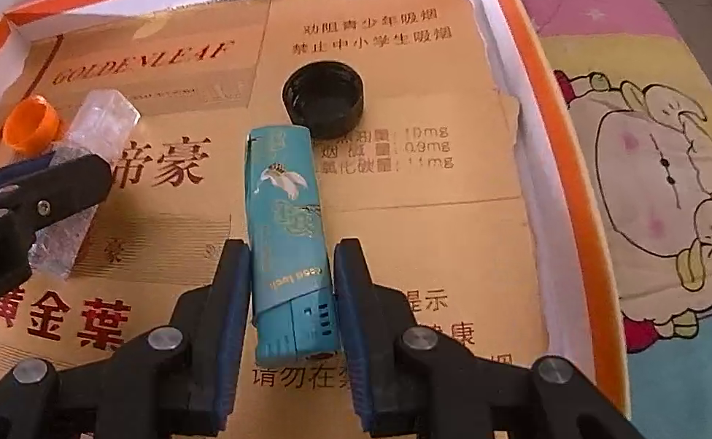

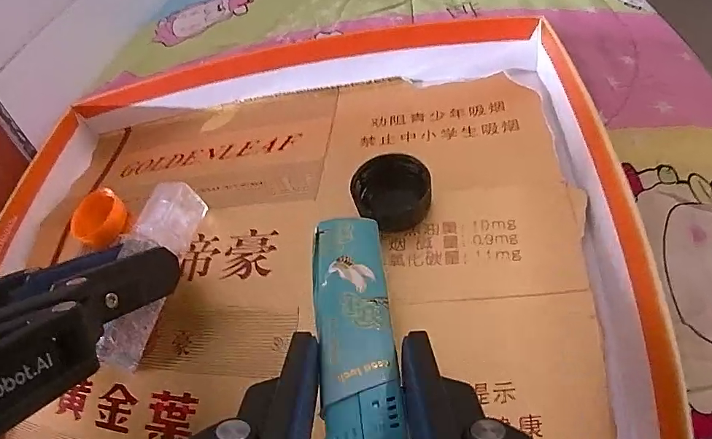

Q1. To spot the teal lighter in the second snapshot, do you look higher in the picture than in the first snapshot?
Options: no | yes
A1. no

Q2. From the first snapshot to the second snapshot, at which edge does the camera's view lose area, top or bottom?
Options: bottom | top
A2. bottom

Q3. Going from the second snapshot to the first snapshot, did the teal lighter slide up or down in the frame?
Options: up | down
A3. up

